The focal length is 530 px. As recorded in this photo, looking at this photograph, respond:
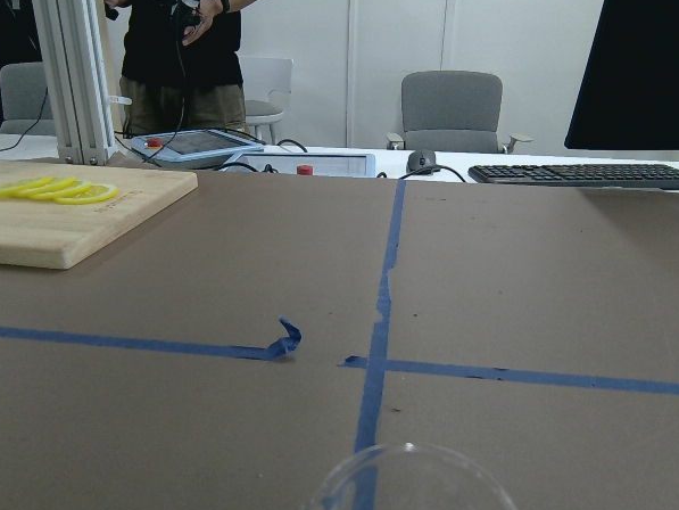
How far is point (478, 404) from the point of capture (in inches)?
10.19

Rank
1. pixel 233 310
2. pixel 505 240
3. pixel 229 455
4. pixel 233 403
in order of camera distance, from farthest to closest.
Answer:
pixel 505 240
pixel 233 310
pixel 233 403
pixel 229 455

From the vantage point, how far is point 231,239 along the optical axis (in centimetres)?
46.2

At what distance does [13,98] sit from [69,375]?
8.434ft

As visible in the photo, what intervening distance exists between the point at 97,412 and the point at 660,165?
4.004ft

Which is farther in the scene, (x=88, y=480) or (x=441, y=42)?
(x=441, y=42)

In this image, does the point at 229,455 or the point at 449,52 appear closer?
the point at 229,455

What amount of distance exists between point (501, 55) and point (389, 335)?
233.2 cm

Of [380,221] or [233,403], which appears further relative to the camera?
[380,221]

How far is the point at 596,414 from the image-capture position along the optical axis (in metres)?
0.252

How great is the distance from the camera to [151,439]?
234 millimetres

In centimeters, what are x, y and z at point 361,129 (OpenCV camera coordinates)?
(10.4, -60.1, 251.7)

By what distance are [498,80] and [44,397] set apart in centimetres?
231.2

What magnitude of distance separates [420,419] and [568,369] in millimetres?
97

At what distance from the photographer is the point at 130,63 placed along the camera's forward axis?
1.632 m

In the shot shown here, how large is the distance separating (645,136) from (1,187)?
2.461 feet

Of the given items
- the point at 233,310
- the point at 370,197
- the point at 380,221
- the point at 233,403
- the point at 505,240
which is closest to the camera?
the point at 233,403

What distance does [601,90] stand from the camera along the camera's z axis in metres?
0.643

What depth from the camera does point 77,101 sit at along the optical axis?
0.640 metres

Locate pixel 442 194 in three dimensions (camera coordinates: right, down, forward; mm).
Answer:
(118, -70, 600)

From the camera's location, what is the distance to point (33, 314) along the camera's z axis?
336 millimetres

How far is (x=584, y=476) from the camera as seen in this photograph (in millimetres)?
217

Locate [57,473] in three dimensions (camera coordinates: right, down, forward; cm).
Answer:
(-11.5, 8.9, 21.6)
